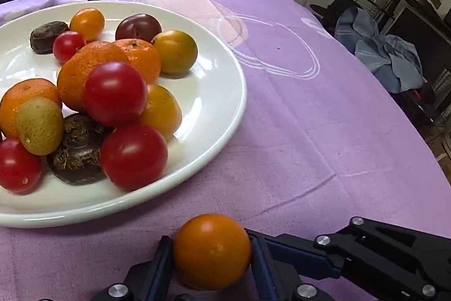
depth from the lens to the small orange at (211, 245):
10 cm
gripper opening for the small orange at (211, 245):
4 cm
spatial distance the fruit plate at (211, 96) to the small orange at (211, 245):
12 cm
